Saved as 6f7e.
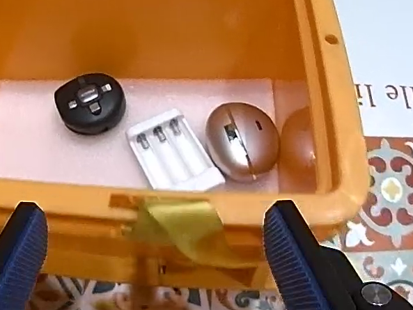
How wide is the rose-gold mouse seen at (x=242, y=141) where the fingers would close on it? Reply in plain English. That'd be about 0.051m.
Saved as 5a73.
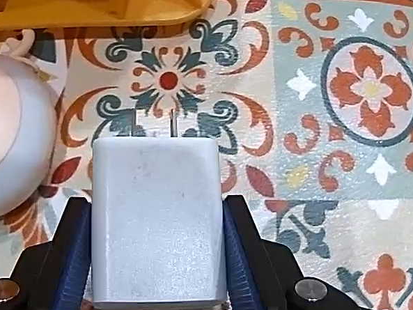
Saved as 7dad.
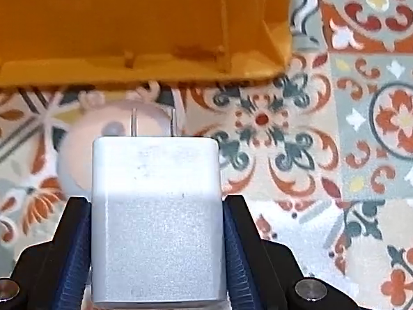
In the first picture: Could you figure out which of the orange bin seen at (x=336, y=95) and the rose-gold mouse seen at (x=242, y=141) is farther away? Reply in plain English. the rose-gold mouse
